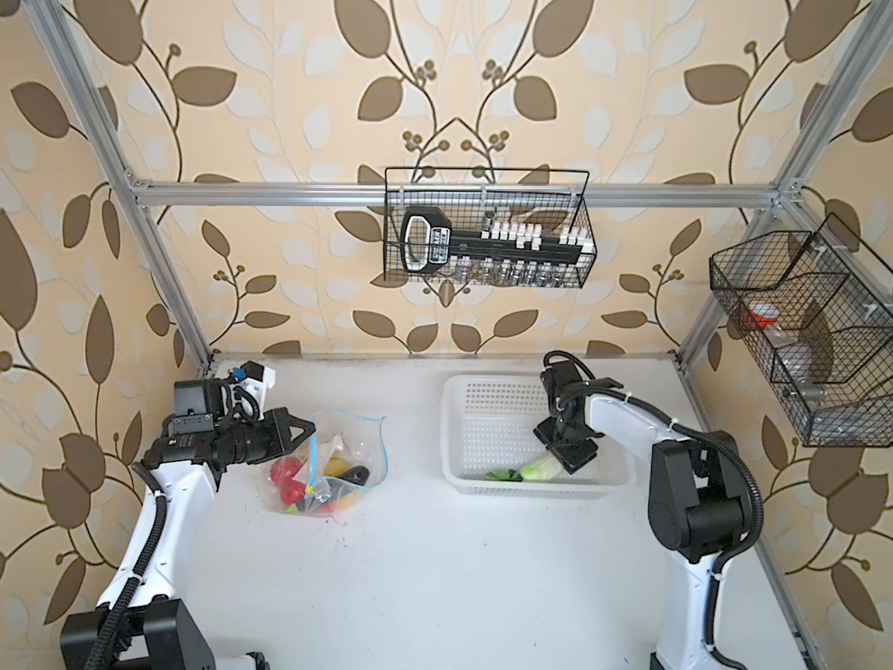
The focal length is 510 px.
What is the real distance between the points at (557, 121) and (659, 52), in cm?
16.7
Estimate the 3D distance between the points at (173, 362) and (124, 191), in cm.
37.7
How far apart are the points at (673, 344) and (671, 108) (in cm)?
56.7
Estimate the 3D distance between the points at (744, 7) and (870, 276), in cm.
43.7
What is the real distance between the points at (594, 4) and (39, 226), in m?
0.870
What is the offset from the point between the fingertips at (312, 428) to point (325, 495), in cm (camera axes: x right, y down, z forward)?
1.8, 11.1, 1.9
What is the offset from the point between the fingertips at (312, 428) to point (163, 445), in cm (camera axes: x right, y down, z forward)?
-12.8, 1.2, -22.7
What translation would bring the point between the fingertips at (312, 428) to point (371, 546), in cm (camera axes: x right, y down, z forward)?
8.5, 22.3, 12.1
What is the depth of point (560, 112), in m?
0.842
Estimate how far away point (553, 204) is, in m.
0.929
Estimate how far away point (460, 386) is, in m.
1.045
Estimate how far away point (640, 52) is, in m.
0.775
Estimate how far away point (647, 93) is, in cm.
81.5
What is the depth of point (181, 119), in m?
0.851
